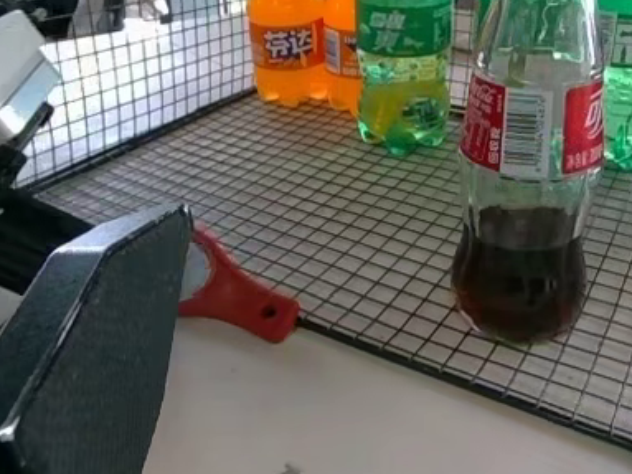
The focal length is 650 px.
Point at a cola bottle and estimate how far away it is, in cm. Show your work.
Position in the image: (533, 134)
Opposite edges: (469, 93), (601, 110)
Apparent size = sqrt((601 - 469)**2 + (110 - 93)**2) = 133 px
Physical size ~ 4.8 cm
Distance from the camera = focal length * physical size / apparent size = 650 * 4.8 / 133 = 23.5 cm
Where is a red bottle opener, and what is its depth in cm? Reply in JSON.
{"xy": [218, 291], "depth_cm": 27.4}
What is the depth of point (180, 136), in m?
0.454
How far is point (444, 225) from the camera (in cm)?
35.1
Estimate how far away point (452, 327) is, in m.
0.278
